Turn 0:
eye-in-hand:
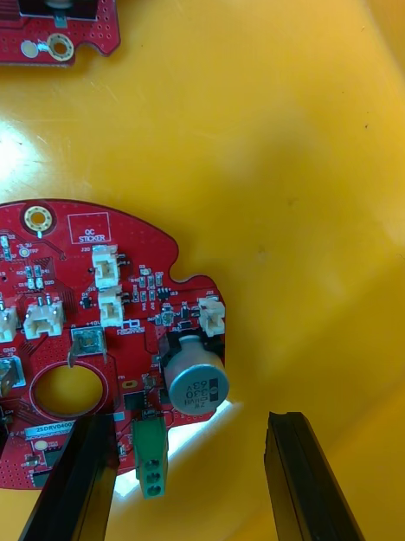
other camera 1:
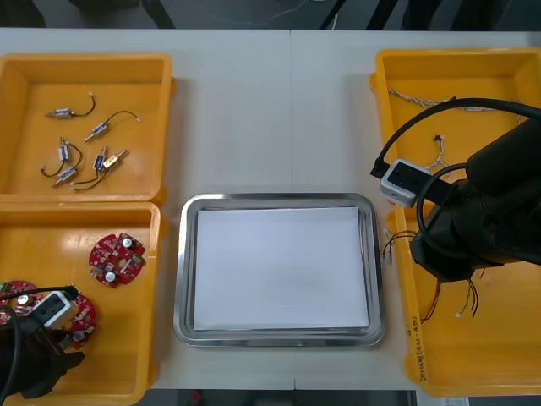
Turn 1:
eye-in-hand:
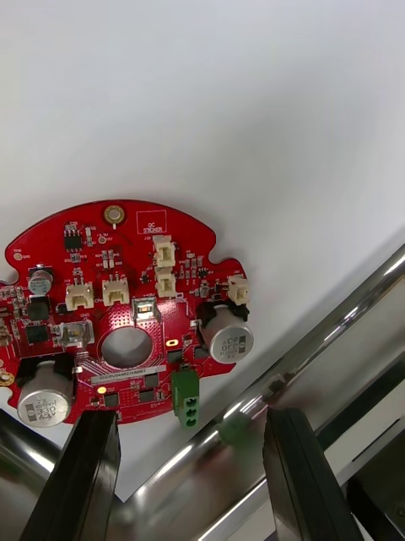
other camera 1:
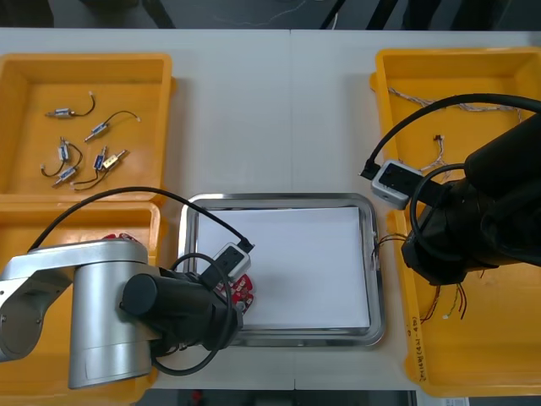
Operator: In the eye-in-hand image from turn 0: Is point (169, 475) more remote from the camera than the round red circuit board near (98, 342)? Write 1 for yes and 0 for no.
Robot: 1
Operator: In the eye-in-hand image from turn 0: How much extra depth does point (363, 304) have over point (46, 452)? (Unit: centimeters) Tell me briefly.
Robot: Approximately 2.2cm.
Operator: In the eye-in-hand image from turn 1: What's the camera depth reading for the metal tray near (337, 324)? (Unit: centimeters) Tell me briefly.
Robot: Roughly 14.3cm from the viewpoint.
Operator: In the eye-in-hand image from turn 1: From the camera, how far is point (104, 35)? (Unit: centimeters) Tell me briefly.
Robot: Its depth is about 10.3cm.
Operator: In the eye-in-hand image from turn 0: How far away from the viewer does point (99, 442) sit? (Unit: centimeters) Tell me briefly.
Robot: 8.8cm from the camera.
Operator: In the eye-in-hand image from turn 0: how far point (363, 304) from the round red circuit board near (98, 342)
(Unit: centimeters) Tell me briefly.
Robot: Estimated: 9.1cm.
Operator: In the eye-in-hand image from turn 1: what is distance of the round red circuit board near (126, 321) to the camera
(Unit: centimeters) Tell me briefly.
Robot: It's about 11.5cm away.
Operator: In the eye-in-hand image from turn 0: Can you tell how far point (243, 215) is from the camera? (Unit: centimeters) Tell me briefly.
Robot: Somewhere near 10.6cm.
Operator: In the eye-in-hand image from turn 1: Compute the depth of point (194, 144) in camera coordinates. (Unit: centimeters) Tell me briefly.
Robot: Somewhere near 11.7cm.
